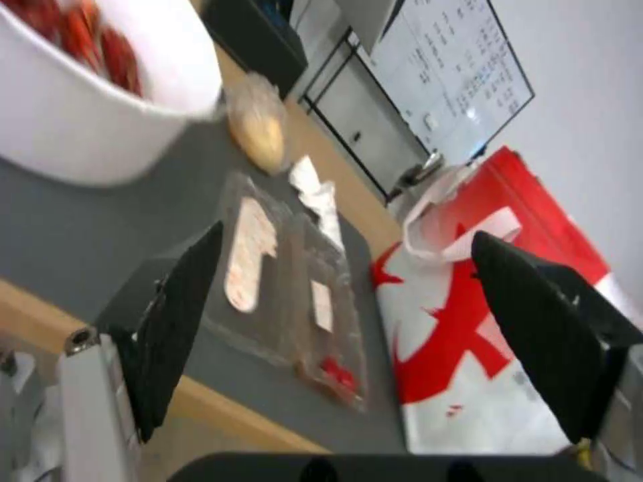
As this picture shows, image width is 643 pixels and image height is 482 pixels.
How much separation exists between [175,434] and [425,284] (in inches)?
13.95

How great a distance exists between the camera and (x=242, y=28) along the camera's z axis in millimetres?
608

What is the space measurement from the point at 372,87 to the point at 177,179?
3319 millimetres

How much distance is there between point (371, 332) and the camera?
522 mm

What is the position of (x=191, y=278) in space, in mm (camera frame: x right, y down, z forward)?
(-39, 8, 99)

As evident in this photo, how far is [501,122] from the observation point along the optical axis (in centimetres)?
313.8

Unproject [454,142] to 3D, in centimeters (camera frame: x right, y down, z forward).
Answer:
(142.7, -80.4, 346.4)

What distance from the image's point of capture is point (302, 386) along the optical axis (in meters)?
0.340

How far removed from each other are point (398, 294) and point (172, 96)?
1.255ft

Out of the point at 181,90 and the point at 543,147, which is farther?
the point at 543,147

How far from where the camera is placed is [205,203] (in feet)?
1.184

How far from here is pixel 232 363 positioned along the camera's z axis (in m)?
0.286

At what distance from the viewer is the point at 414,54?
2.979m

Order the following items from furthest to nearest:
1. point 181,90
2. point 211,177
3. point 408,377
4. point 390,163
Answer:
1. point 390,163
2. point 408,377
3. point 211,177
4. point 181,90

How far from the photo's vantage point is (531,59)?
2760mm

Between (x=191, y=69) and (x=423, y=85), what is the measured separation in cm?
318.8

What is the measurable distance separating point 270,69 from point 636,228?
443.1cm

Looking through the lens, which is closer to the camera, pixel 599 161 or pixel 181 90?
pixel 181 90

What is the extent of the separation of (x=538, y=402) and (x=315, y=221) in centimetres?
36.8

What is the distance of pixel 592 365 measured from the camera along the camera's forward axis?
2.98 inches

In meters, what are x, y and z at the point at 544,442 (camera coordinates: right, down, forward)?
(0.306, 0.206, 0.441)

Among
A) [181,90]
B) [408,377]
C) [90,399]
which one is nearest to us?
[90,399]

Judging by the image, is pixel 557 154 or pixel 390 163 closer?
pixel 557 154
